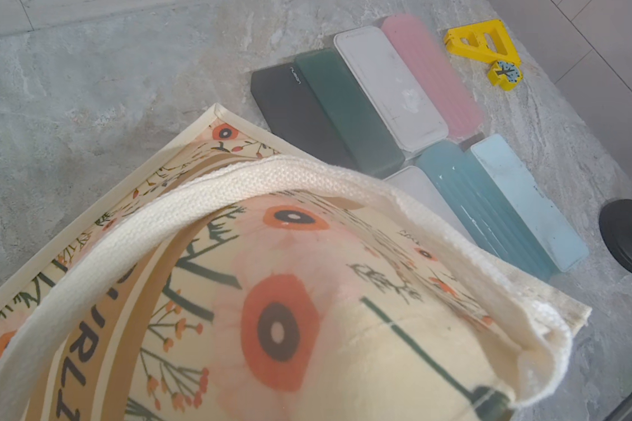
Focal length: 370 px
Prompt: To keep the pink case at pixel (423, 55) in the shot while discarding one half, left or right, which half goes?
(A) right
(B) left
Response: (B)

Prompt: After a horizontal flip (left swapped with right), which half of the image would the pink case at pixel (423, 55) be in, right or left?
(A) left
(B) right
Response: (A)

